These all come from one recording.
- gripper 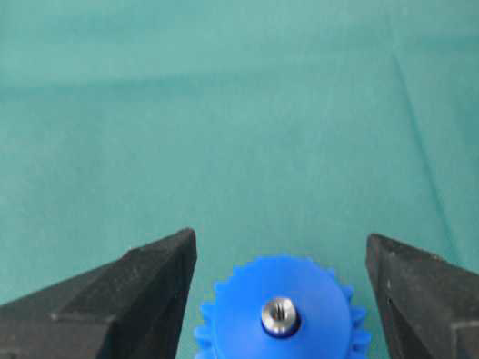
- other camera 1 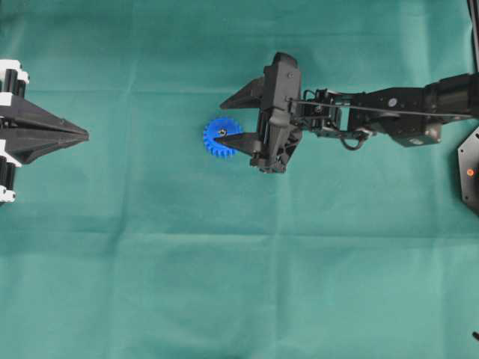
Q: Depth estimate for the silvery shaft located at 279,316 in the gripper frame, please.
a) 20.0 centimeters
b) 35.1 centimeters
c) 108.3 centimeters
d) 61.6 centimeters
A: a
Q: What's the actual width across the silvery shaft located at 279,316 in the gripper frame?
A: 1.3 centimeters
